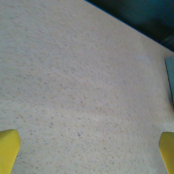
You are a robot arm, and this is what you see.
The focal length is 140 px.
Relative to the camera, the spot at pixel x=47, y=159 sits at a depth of 0.253 m.
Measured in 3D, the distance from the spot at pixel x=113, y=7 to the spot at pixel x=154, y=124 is 0.431 m.
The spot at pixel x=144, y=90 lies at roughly 0.466 m from the camera.
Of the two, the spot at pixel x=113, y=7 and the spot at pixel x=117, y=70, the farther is the spot at pixel x=113, y=7.
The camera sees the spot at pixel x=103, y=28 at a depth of 0.462 m.
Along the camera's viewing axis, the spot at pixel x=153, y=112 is 0.455 m out.
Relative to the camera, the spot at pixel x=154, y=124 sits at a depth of 0.439 m.
